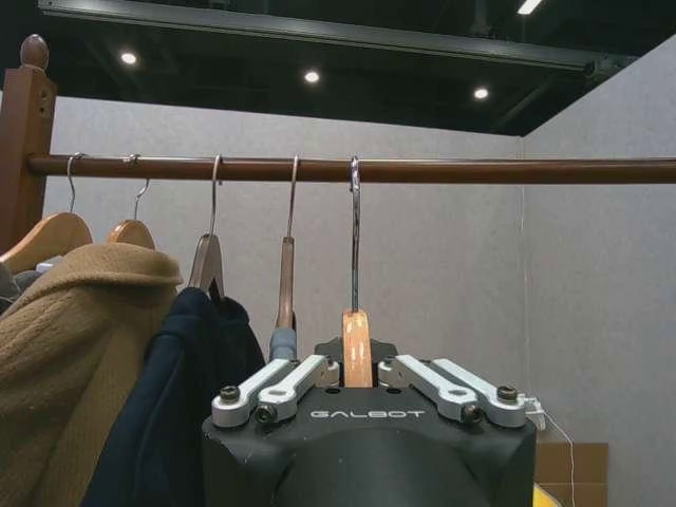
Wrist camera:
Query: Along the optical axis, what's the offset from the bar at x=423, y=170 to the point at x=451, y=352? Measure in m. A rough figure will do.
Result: ~1.7 metres.
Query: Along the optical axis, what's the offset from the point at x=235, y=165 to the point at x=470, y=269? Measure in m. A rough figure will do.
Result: ~1.7 metres.
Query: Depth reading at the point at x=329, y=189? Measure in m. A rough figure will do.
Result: ~2.1 metres.
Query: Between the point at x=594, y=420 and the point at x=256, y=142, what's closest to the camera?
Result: The point at x=594, y=420.
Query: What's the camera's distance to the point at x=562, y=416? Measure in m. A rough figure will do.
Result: ~1.8 metres.
